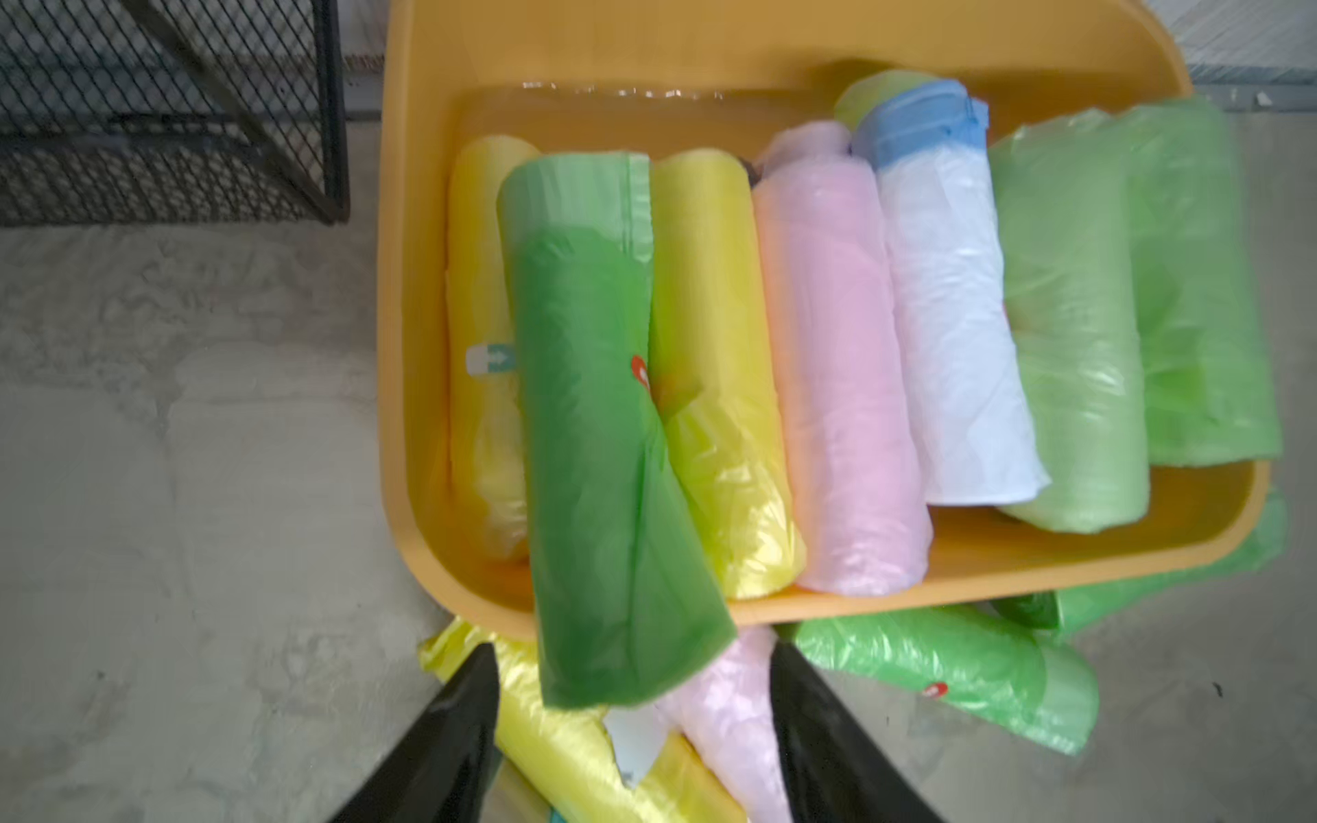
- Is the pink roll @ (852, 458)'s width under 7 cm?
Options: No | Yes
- Yes
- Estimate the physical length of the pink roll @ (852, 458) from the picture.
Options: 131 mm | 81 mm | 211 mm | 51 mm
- 131 mm
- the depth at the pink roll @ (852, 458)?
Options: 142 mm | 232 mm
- 142 mm
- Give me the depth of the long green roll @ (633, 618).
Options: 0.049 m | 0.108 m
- 0.108 m
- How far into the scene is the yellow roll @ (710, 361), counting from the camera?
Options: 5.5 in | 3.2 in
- 5.5 in
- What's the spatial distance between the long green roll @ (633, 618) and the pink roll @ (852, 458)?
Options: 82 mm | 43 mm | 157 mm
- 82 mm
